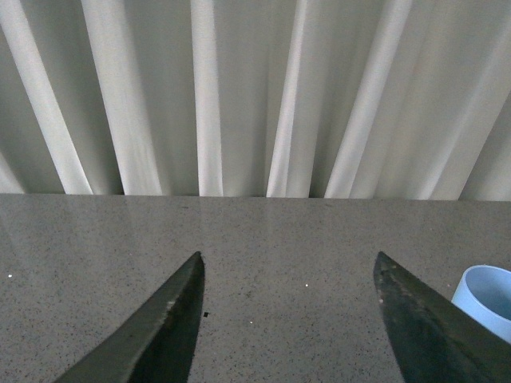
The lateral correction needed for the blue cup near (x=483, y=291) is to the right.
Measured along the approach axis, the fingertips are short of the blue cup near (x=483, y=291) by 17.4 centimetres.
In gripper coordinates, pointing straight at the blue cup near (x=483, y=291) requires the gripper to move down.
